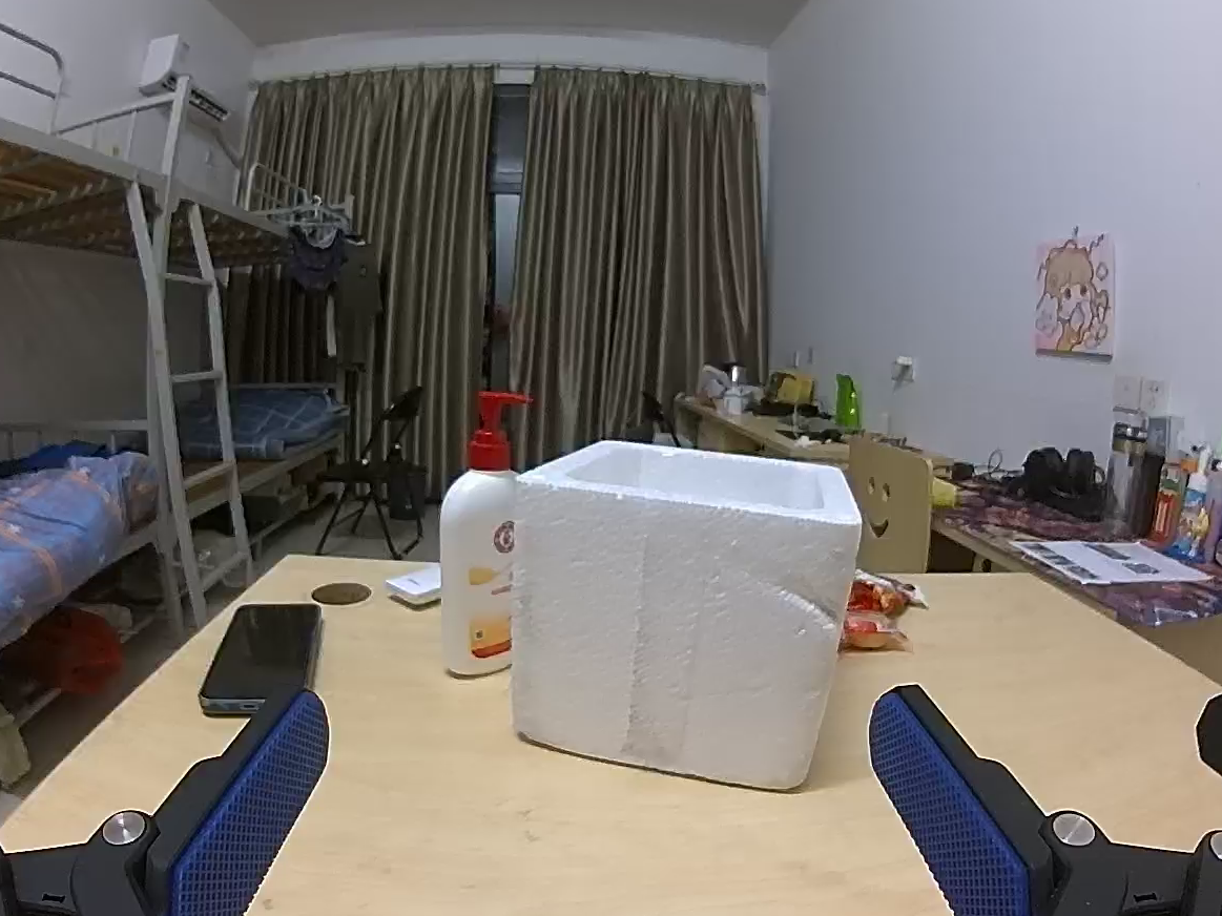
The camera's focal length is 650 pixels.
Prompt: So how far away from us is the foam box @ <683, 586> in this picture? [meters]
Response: 0.315 meters.

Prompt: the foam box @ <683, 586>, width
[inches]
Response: 6.7 inches.

